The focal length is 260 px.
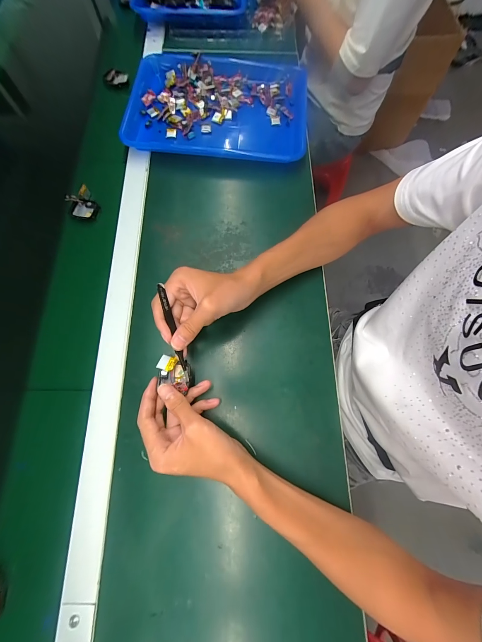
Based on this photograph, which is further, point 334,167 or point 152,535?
point 334,167

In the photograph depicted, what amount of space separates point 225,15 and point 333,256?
2.067 ft

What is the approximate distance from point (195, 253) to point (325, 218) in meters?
0.211

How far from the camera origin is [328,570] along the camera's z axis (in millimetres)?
258

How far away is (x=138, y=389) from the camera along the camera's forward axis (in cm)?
36.2

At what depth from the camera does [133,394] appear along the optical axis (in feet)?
1.178

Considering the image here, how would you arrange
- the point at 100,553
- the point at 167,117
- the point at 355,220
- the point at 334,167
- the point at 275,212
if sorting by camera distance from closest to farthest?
the point at 100,553, the point at 355,220, the point at 275,212, the point at 167,117, the point at 334,167

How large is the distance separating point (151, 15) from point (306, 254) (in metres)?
0.655

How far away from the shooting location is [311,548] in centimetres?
25.7

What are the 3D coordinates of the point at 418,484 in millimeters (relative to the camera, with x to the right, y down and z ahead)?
(247, 228, 361)

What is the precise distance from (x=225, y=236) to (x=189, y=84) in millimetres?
354

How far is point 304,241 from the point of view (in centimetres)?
37.1

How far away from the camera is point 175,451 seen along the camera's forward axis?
268mm

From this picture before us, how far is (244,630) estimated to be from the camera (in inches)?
11.26

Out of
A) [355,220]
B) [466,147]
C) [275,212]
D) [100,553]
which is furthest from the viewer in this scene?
[275,212]

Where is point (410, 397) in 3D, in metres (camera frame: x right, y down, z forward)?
(0.211, 0.095, 0.323)

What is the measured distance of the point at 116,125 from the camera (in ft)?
2.022

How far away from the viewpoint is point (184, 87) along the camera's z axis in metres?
0.518

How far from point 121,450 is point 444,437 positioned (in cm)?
37.0

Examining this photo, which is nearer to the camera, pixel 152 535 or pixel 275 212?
pixel 152 535

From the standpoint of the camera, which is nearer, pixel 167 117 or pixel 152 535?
pixel 152 535

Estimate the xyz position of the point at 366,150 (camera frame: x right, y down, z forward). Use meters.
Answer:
(0.655, -0.891, 1.353)

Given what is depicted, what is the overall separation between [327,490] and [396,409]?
12.9cm
